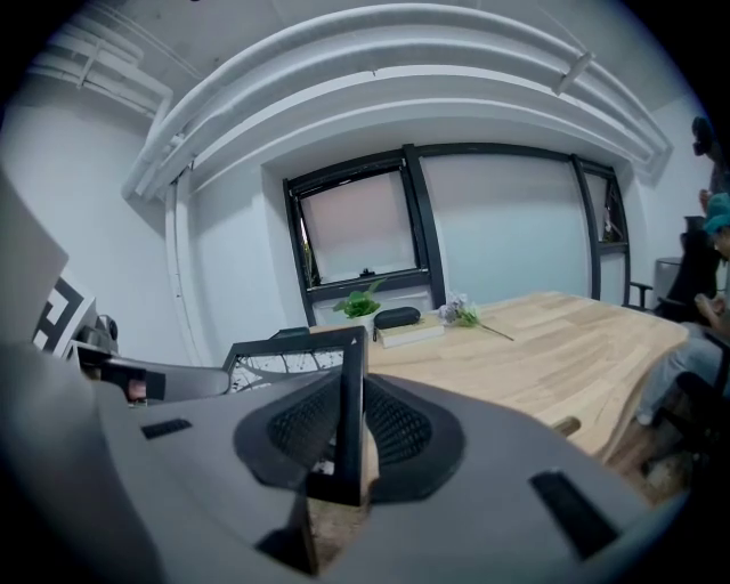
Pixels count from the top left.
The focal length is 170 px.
[request] Of the spot at (485, 161) and the spot at (331, 356), which has the smaller depth? Reply in plain English.
[reply] The spot at (331, 356), by the look of it.
[request] How far is the spot at (254, 262) from where the picture was taken? (in centimetres) Reply in plain English.
[reply] Approximately 93.8 centimeters.
[request] Tell me how far it is between the spot at (463, 326) and the spot at (322, 159). (in centimetres) Reply in plain English.
[reply] About 124.3 centimeters, straight-line.
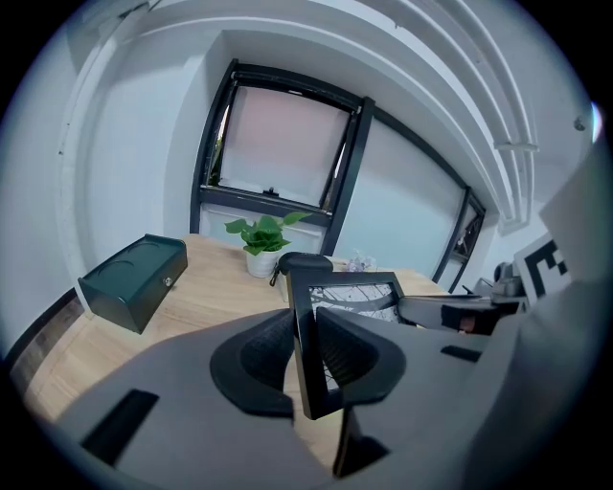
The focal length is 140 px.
[request] Of the spot at (322, 253) and the spot at (340, 317), which has the smaller depth? Reply in plain English.
[reply] The spot at (340, 317), by the look of it.
[request] How far is the spot at (219, 207) from where the picture was taken? (in centimetres) Reply in plain English.
[reply] Approximately 83.1 centimeters.
[request] Tell me how far it is between the spot at (340, 317) and the spot at (322, 253). (in centimetres) Reply in plain English.
[reply] About 91.3 centimeters, straight-line.
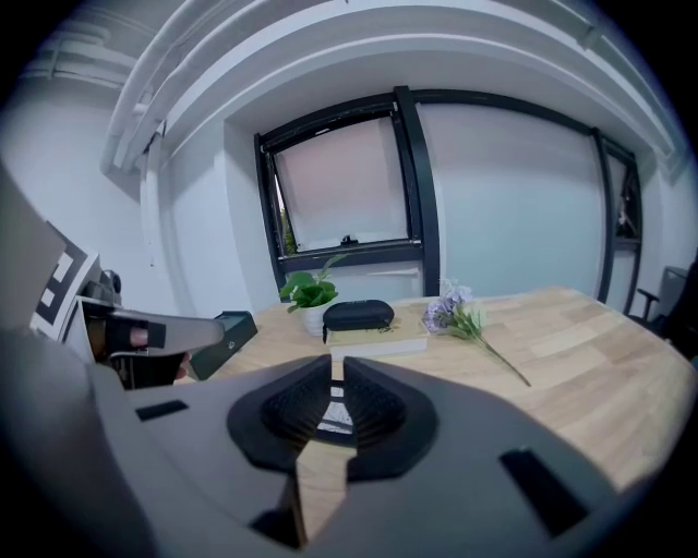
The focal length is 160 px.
[request] How far is the spot at (262, 214) from where the picture was taken? (in centimetres) Reply in plain English.
[reply] Approximately 91.8 centimeters.
[request] Tell me how far it is between the spot at (288, 145) and the spot at (366, 262). (in centimetres) Reply in plain English.
[reply] About 84.9 centimeters, straight-line.
